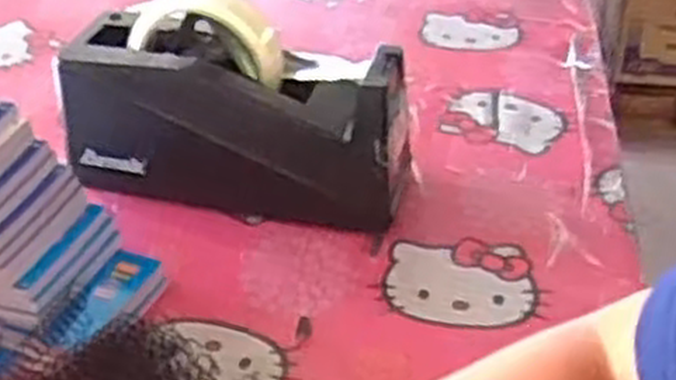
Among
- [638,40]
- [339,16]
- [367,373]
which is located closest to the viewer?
[367,373]

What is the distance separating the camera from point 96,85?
1.862 ft

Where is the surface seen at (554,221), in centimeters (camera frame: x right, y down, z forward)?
(12.3, 1.7, 59.6)

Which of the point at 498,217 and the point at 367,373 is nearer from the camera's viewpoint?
the point at 367,373

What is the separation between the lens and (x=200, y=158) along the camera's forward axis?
580 millimetres

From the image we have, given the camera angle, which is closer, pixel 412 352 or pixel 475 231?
pixel 412 352

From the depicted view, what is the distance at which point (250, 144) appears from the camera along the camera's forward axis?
0.566m

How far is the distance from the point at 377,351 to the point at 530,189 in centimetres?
17.6

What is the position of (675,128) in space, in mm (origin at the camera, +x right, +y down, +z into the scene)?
(724, -136, 2250)

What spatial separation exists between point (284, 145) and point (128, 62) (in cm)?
10.3

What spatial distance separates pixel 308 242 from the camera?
1.896 feet

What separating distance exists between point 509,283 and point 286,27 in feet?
1.128

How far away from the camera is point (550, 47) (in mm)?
791

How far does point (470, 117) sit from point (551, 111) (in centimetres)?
5.7

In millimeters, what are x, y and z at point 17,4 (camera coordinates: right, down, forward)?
(-285, -164, 863)

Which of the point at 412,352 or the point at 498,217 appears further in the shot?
the point at 498,217

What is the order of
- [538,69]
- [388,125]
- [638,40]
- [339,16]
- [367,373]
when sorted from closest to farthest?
1. [367,373]
2. [388,125]
3. [538,69]
4. [339,16]
5. [638,40]

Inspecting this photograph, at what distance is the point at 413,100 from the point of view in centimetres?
72.4

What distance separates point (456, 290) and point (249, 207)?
13.0cm

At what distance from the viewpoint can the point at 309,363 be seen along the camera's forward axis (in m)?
0.498

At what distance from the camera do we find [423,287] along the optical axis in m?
0.547

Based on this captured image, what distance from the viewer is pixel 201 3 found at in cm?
54.7
